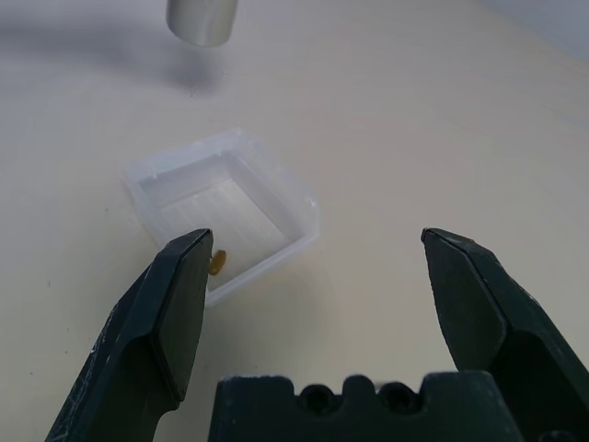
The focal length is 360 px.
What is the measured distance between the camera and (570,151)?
47.6cm

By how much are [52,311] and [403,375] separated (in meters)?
0.214

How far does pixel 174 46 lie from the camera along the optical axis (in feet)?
1.458

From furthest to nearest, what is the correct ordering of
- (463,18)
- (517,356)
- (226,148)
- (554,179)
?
1. (463,18)
2. (554,179)
3. (226,148)
4. (517,356)

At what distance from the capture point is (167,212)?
0.265m

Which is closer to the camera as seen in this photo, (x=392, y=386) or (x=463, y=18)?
(x=392, y=386)

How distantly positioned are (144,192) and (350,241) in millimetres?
161

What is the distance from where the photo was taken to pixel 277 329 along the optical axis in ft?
0.754

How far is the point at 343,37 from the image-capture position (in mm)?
580

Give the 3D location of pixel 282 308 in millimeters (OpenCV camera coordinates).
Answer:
(-5, 59, 240)

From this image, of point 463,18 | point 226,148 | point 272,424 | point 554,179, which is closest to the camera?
point 272,424

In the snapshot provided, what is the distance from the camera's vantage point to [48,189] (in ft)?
0.864

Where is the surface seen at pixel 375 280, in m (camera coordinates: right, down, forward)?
(0.064, 0.045, 0.271)

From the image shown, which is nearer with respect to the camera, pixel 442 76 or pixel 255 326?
pixel 255 326

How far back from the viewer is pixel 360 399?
0.058 m

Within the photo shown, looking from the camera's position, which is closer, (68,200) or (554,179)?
(68,200)

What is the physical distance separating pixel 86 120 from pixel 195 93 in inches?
4.45

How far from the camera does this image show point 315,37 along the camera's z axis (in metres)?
0.555

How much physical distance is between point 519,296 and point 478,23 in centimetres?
93.9

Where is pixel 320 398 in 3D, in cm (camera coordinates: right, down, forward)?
(0.5, 3.0, 6.1)

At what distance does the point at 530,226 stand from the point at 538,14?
3.623 ft

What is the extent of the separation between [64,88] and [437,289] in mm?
381

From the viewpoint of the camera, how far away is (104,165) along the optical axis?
11.44 inches
